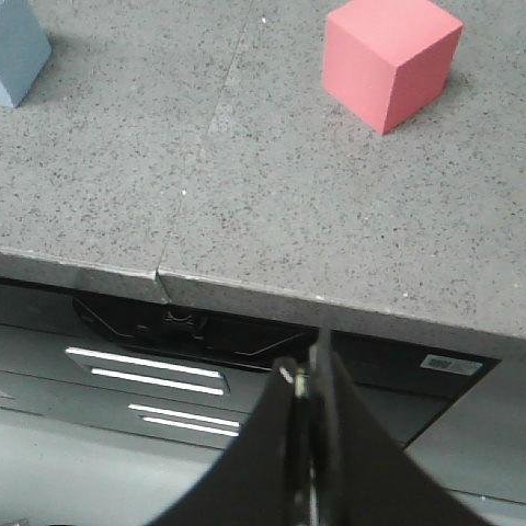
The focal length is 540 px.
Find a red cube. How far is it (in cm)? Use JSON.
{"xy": [390, 48], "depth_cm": 32.4}
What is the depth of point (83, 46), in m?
0.407
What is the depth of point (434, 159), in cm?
35.9
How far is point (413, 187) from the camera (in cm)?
34.7
